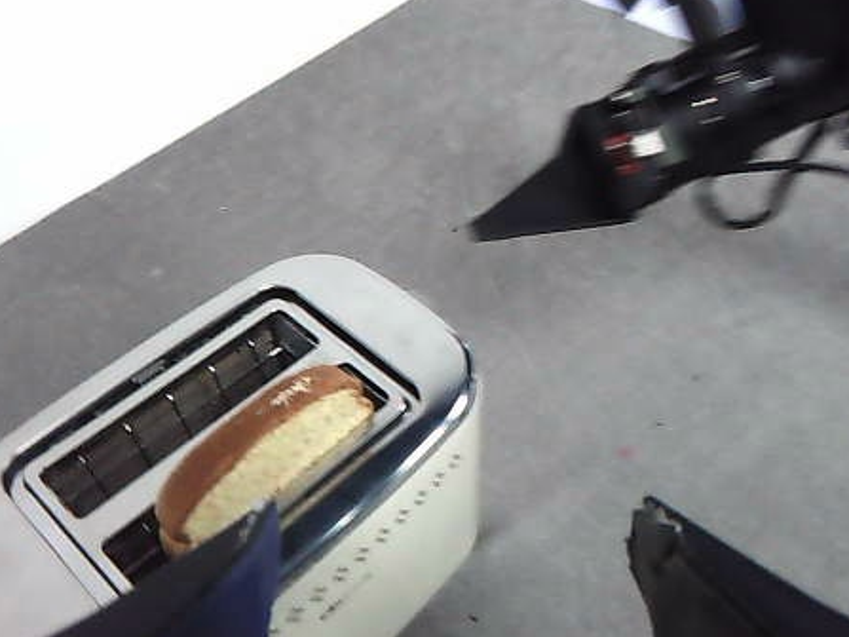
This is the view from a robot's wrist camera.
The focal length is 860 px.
How long is the bread physically? 102 mm.
how far away is the toaster at pixel (46,529) from the bread at pixel (312,415) 128 mm.
